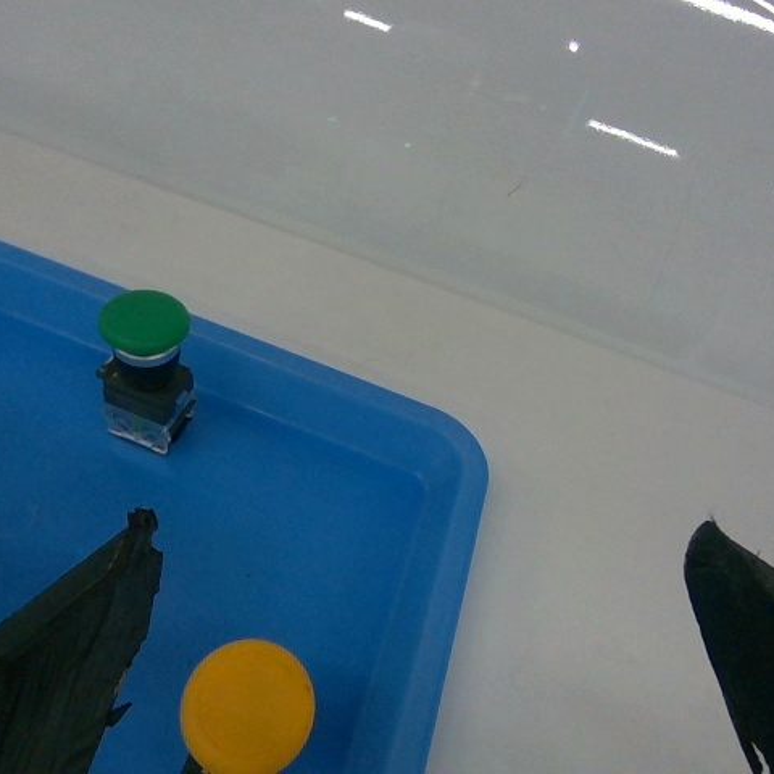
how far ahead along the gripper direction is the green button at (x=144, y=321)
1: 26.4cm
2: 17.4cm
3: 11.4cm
2
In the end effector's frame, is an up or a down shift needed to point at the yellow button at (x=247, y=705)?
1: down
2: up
1
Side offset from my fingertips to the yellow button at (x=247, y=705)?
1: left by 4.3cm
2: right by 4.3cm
1
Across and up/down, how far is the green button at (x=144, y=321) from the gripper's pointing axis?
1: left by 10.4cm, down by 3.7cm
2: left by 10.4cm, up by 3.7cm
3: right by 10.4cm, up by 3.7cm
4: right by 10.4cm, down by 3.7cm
1
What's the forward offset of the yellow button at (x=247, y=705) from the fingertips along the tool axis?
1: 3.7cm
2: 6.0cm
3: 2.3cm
1
